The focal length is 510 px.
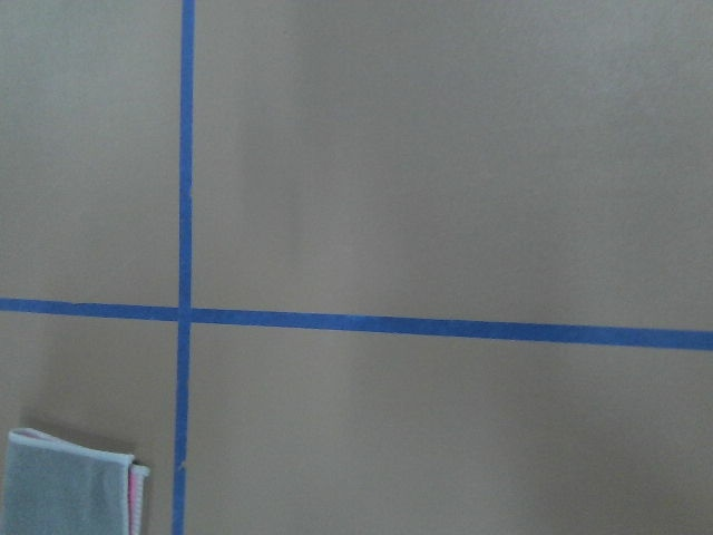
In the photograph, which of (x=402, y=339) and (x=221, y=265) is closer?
(x=402, y=339)

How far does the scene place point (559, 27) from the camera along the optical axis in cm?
29.7

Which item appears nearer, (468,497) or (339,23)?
(468,497)

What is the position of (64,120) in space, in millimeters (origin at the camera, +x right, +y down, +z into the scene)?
(-224, -111, 392)

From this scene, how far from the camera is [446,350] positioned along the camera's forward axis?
313 mm

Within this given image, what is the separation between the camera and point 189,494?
0.359 meters

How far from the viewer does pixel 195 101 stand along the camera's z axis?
36.2 cm

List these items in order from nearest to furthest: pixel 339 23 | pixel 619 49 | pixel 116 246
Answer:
pixel 619 49 → pixel 339 23 → pixel 116 246

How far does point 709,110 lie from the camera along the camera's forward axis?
276 mm

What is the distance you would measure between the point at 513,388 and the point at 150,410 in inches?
9.85

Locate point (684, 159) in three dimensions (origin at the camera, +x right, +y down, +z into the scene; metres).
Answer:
(0.179, -0.058, 0.280)

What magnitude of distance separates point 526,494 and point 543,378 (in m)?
0.069

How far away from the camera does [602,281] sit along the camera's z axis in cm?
29.0

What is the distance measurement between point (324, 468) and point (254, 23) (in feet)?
0.987

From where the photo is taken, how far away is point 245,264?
0.350 meters

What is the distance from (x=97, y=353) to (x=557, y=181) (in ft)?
1.115

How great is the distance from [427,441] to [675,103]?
9.44 inches

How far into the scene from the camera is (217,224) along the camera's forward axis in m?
0.356

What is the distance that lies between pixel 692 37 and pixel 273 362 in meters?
0.312

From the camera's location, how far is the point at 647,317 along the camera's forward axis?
283 millimetres

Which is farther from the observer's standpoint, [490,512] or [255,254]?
[255,254]

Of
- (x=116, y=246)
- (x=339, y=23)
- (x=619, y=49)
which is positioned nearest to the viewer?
(x=619, y=49)

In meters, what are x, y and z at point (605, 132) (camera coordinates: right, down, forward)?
(0.141, -0.076, 0.290)
